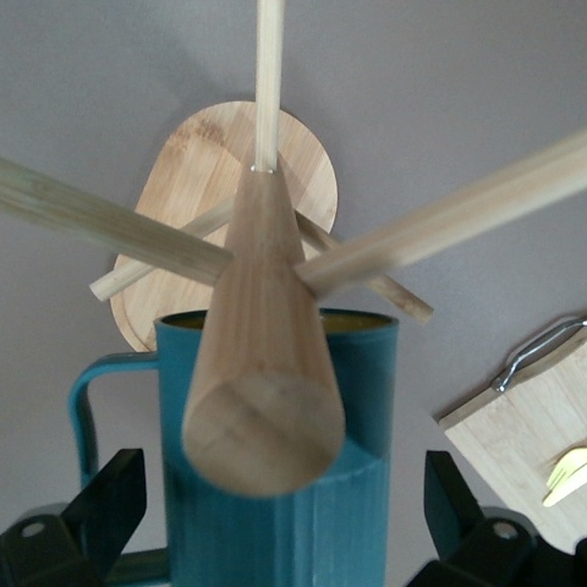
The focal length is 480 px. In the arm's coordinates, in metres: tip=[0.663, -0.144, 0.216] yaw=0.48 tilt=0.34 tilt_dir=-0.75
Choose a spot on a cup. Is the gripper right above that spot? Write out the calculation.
Cup: at (289, 538)
Where the gripper would land: (266, 266)
Offset right in the picture ≈ -0.001 m
Offset up in the picture ≈ 0.028 m (as if seen from straight overhead; perspective puts the point's pixel below the landing spot)
Picture right, in the arm's axes = (cos(yaw), sin(yaw)) = (cos(0.48), sin(0.48)) = (0.887, 0.462)
Picture up, in the arm's axes = (-sin(yaw), cos(yaw)) = (-0.462, 0.887)
Move = offset right × picture right + offset up × picture up = -0.001 × (0.887, 0.462) + 0.028 × (-0.462, 0.887) = (-0.014, 0.024) m
Target = tip + move = (0.663, -0.144) + (-0.014, 0.024) = (0.649, -0.120) m
Length of the move = √((-0.014)² + 0.024²) = 0.028 m
Lined up (within 0.02 m)? 0.028 ≥ 0.02, so no
